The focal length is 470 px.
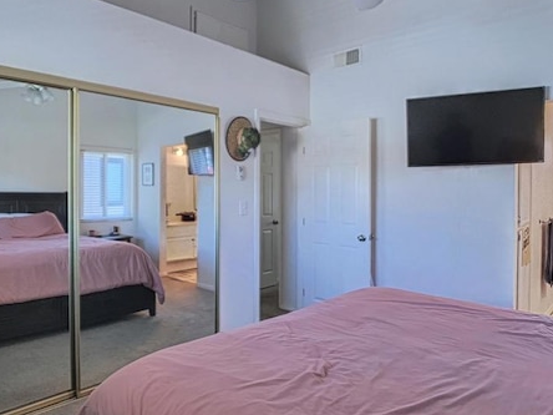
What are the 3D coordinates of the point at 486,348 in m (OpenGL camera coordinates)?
(0.81, -0.55, -1.88)

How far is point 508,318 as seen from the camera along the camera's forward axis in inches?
91.5

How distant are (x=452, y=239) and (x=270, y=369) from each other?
295 cm

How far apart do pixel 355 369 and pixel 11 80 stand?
8.19 ft

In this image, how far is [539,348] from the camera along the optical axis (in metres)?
1.90

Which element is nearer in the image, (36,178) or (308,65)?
(36,178)

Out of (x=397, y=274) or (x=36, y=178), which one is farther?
(x=397, y=274)

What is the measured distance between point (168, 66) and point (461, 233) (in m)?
2.76

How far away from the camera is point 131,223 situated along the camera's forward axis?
3.52m

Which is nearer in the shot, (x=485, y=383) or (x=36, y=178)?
(x=485, y=383)

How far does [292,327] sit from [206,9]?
3.86 m

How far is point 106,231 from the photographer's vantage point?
130 inches

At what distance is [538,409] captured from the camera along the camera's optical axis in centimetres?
136

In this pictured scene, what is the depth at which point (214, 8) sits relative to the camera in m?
4.90

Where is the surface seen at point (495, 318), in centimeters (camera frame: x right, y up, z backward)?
(104, -53, -232)

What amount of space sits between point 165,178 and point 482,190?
8.50ft

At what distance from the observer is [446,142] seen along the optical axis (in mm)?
3992

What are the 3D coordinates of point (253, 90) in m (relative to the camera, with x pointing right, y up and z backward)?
(-0.22, 1.09, -4.33)

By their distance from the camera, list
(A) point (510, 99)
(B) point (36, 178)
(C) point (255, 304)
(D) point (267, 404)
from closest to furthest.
(D) point (267, 404) → (B) point (36, 178) → (A) point (510, 99) → (C) point (255, 304)

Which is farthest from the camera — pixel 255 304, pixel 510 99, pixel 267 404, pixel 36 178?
pixel 255 304

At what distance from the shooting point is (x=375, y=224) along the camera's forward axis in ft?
14.9

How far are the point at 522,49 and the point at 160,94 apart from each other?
2782mm

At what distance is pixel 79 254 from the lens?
303 cm
